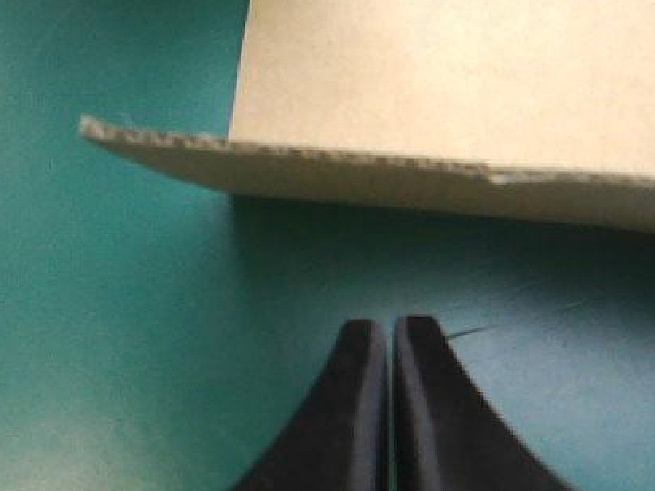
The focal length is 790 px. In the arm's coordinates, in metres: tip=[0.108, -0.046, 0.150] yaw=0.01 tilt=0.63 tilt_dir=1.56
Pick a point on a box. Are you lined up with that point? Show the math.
Box: pixel (614, 26)
Spot straight below the gripper: (385, 379)
Error right in the image ≈ 0.067 m
Error up in the image ≈ 0.094 m
Image right, in the arm's axes = (cos(yaw), sin(yaw)) = (cos(0.01), sin(0.01)) = (1.000, 0.010)
Image up, in the arm's axes = (-sin(yaw), cos(yaw)) = (-0.010, 1.000)
Move = error right · image right + error up · image up = 0.067 · (1.000, 0.010) + 0.094 · (-0.010, 1.000) = (0.066, 0.095) m
Goal = tip + move = (0.108, -0.046) + (0.066, 0.095) = (0.174, 0.049) m
Length of the move = √(0.066² + 0.095²) = 0.116 m
Lined up (within 0.02 m)? 0.116 ≥ 0.02, so no
